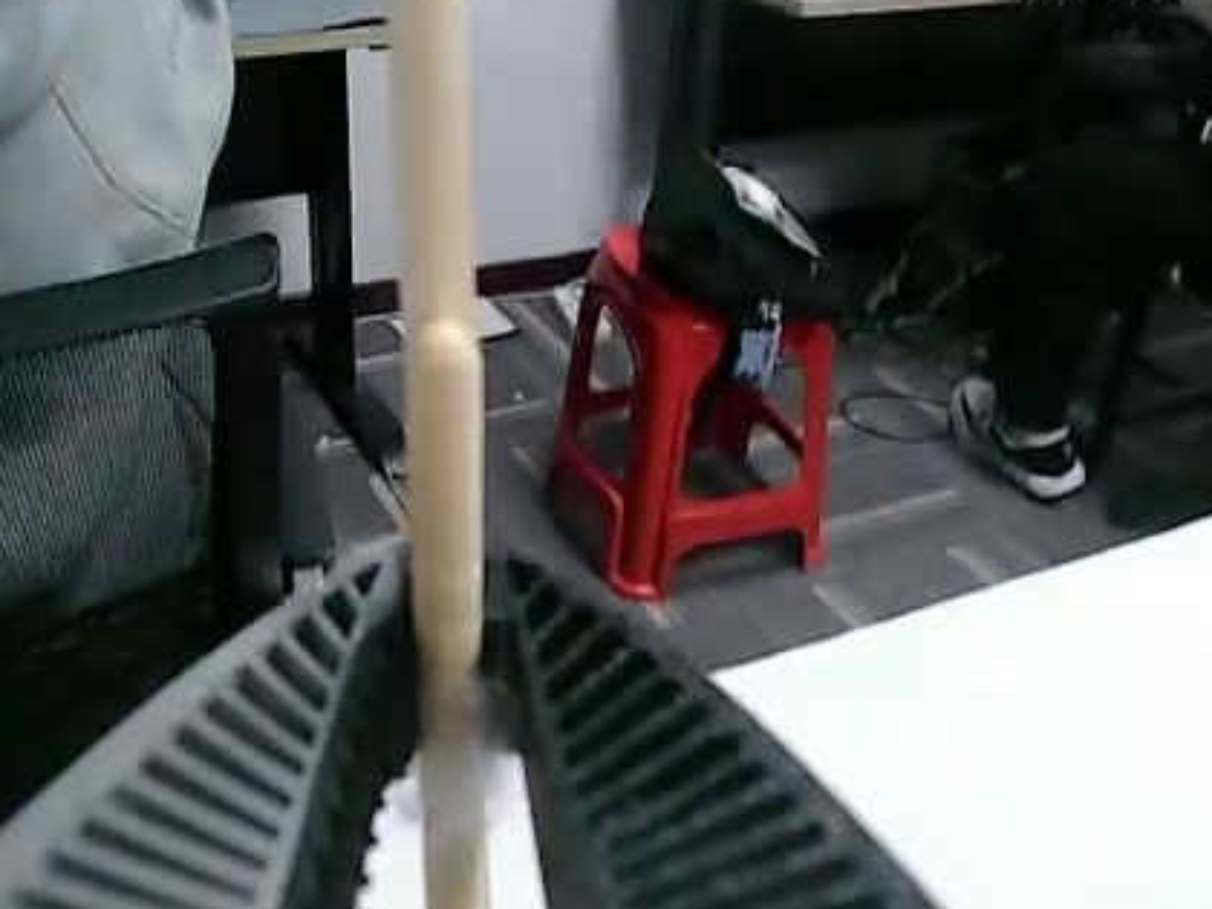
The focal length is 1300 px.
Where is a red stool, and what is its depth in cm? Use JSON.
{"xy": [676, 341], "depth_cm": 158.1}
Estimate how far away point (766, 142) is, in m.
2.44
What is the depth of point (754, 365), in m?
1.60
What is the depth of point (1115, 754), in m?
0.55
